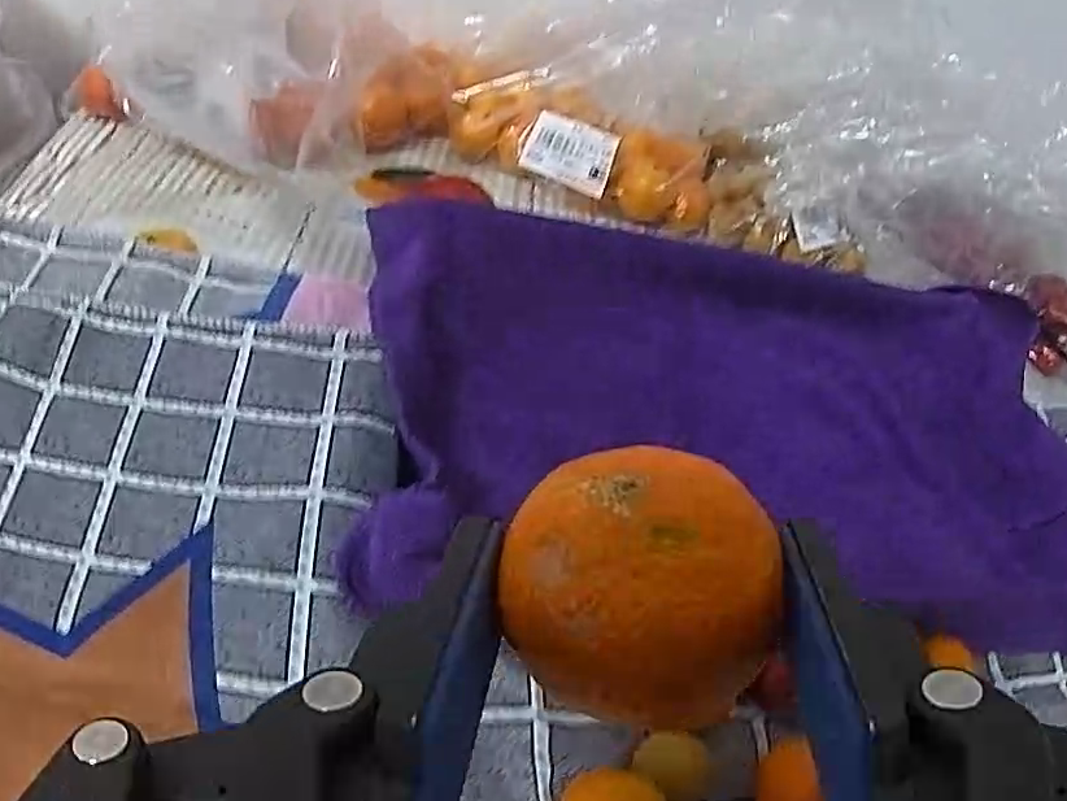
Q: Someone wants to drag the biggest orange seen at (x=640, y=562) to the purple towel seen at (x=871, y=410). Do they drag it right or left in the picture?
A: right
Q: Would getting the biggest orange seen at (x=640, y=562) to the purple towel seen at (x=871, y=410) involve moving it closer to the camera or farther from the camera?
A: farther
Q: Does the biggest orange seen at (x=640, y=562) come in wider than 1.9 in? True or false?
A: False.
